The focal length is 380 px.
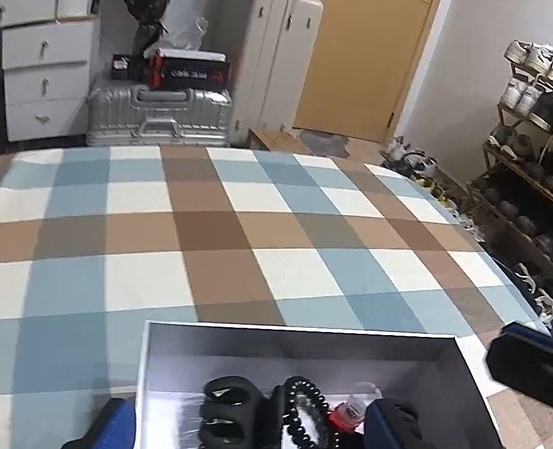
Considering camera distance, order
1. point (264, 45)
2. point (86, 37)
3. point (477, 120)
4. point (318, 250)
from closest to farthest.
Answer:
point (318, 250)
point (86, 37)
point (264, 45)
point (477, 120)

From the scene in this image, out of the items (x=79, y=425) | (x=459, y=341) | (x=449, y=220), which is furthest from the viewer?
(x=449, y=220)

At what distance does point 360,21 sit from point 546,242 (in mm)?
1448

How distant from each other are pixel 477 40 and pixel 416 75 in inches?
18.92

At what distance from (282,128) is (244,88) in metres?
0.25

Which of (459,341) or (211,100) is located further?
(211,100)

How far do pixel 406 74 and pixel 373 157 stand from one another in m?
0.62

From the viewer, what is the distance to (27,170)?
1.218 ft

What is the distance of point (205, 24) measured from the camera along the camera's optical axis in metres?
1.34

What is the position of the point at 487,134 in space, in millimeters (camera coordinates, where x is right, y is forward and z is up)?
(1104, 1733, 533)

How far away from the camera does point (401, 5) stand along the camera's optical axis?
1.83 m

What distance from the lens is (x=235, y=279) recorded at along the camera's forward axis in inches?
11.63

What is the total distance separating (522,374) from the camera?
0.10 metres

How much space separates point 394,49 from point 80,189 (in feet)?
7.00

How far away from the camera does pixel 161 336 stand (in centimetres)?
16.7

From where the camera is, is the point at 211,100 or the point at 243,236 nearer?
the point at 243,236

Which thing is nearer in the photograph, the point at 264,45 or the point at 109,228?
the point at 109,228

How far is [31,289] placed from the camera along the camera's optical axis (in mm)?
234

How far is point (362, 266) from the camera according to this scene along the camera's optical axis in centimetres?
35.8

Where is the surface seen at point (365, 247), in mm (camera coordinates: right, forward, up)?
(93, 390, -22)

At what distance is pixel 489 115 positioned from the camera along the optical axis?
1714 mm

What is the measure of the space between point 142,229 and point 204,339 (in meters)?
0.18

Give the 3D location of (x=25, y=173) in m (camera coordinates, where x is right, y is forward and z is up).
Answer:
(-0.285, 0.363, 0.075)
